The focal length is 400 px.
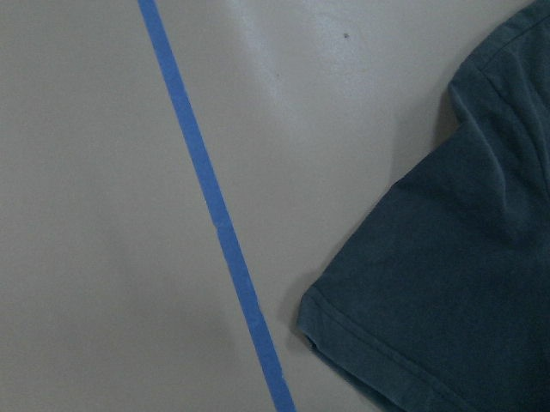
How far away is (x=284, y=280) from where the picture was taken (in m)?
0.228

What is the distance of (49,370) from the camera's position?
0.196 meters

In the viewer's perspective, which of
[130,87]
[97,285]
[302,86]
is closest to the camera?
[97,285]

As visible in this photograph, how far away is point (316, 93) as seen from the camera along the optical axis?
25.7 cm

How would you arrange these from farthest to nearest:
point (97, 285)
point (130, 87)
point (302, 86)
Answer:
point (302, 86) → point (130, 87) → point (97, 285)

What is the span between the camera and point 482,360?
23.8cm

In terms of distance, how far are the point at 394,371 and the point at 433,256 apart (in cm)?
7.3

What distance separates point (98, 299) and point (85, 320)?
12 mm

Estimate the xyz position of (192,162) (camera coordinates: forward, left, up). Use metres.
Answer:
(0.232, 0.048, 0.027)

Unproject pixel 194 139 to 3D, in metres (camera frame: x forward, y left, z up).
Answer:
(0.236, 0.048, 0.041)

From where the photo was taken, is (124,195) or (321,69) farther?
(321,69)

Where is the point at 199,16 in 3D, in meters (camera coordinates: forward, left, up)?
(0.253, 0.048, 0.122)

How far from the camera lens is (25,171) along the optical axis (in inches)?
8.43

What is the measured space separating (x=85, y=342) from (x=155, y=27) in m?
0.186

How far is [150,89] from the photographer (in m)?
0.237

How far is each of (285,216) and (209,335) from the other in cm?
7.9

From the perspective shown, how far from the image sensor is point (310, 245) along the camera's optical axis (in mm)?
235

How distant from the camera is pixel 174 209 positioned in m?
0.225

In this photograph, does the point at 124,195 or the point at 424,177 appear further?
the point at 424,177

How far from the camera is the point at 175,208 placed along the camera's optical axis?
8.86 inches

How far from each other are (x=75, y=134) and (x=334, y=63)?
16.6 cm

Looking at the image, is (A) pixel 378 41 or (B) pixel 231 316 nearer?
(B) pixel 231 316

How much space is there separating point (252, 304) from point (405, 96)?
171 mm
